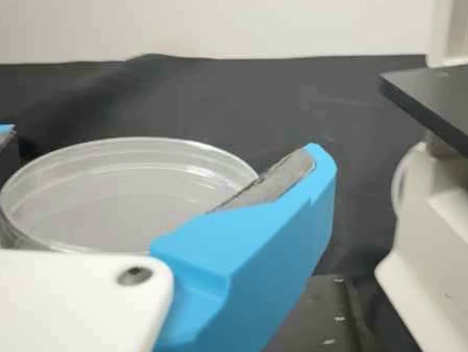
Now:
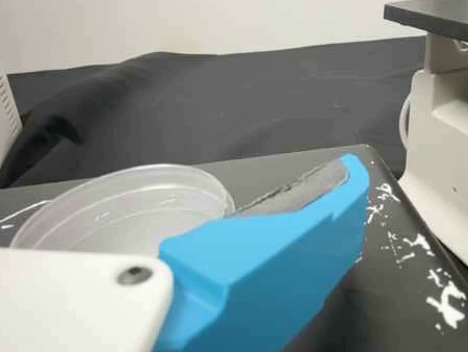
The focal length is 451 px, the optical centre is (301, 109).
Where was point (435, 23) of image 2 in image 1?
[435, 121]
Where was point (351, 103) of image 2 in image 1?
[345, 137]
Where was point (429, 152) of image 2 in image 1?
[421, 242]
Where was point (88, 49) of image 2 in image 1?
[77, 42]
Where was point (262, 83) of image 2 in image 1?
[254, 101]
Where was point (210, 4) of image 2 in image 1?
[208, 5]
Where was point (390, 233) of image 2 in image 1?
out of view
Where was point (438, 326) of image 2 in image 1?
out of view
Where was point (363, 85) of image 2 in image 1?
[362, 114]
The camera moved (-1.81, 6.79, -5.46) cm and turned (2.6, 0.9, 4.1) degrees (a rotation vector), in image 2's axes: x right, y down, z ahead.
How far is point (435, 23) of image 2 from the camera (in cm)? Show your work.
Match in image 1: (435, 121)
Lens distortion: small
Without the rotation = (435, 121) rotated by (-2.6, -0.9, -4.1) degrees = (429, 132)
Disparity in y = 132 - 23 = 109 px
Pixels from centre = 132 - 109 = 23 px
Depth = (focal length * move down - pixels from centre * move ahead) / disparity = (451 * 6.79 - 23 * (-5.46)) / 109 = (3062.29 - (-125.58)) / 109 = 3187.87 / 109 = 29.2 cm
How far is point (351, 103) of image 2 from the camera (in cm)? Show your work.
Match in image 1: (345, 137)
Lens distortion: small
Without the rotation = (345, 137) rotated by (-2.6, -0.9, -4.1) degrees = (341, 155)
Disparity in y = 155 - 103 = 52 px
Pixels from centre = 155 - 109 = 46 px
Depth = (focal length * move down - pixels from centre * move ahead) / disparity = (451 * 6.79 - 46 * (-5.46)) / 52 = (3062.29 - (-251.16)) / 52 = 3313.45 / 52 = 63.7 cm
